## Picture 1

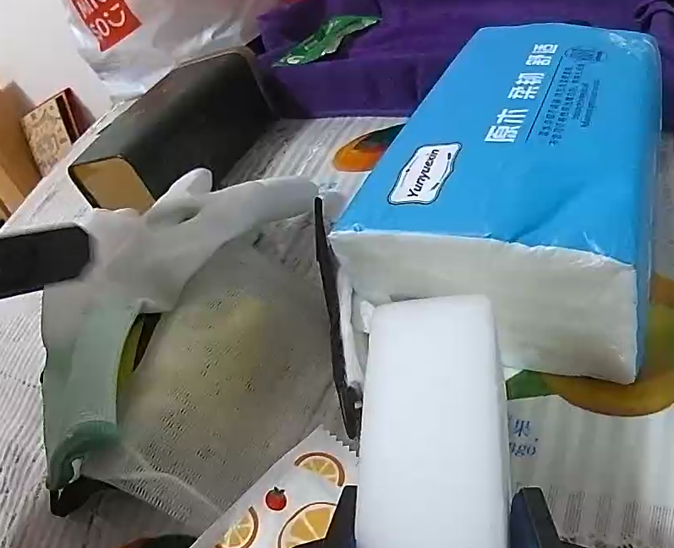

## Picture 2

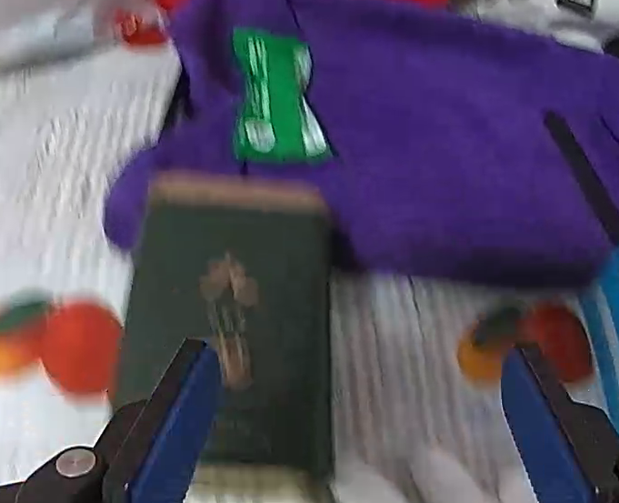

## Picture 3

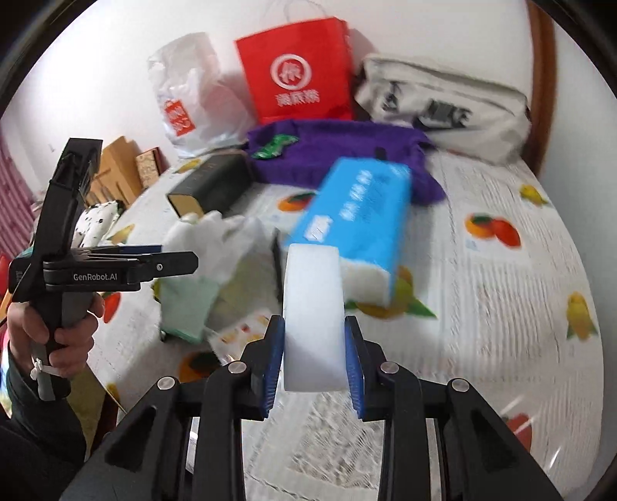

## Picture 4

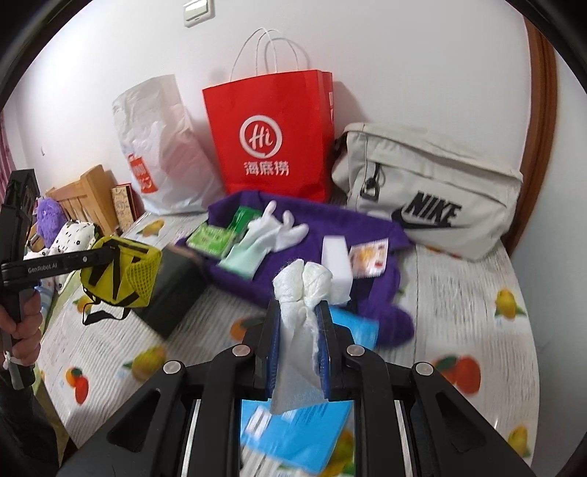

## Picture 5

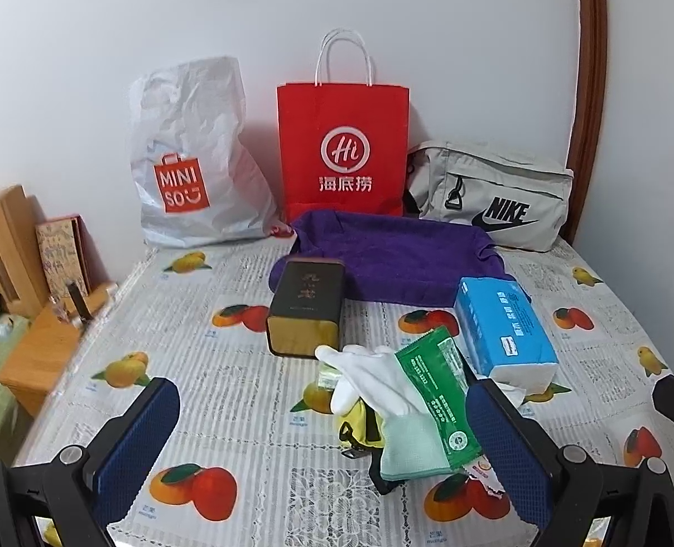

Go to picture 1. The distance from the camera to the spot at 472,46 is 21.6 centimetres.
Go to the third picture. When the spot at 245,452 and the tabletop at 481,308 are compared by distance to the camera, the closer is the spot at 245,452.
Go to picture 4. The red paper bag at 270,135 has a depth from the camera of 37.1 centimetres.
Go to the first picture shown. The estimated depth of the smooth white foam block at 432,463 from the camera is 10.0 centimetres.
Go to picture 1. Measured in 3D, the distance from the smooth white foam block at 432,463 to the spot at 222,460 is 9.3 centimetres.
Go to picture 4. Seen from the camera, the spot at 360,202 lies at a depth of 37.2 centimetres.
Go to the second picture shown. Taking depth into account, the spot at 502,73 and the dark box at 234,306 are 30.4 centimetres apart.
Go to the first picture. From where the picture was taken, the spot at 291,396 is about 18.5 centimetres away.
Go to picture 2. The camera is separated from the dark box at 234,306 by 20.5 centimetres.
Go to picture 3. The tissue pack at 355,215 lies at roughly 19.3 centimetres from the camera.
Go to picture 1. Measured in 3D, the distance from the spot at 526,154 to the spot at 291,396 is 11.5 centimetres.
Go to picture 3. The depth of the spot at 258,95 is 44.6 centimetres.
